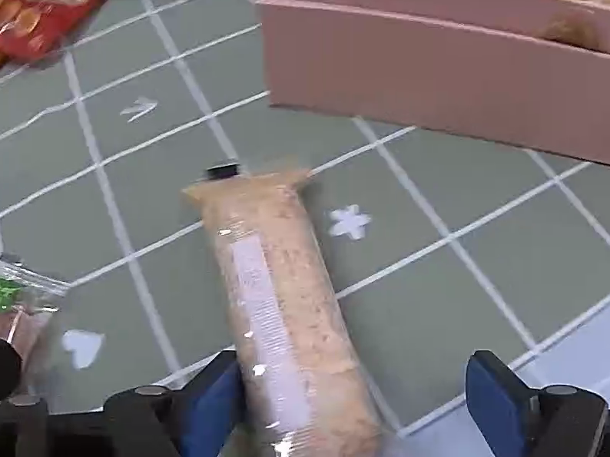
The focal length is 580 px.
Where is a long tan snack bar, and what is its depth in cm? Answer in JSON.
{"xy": [306, 390], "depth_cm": 12.7}
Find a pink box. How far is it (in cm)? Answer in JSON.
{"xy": [370, 37], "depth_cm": 19.1}
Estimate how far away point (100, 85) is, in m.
0.243
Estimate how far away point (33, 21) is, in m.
0.254
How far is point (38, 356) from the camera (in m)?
0.168
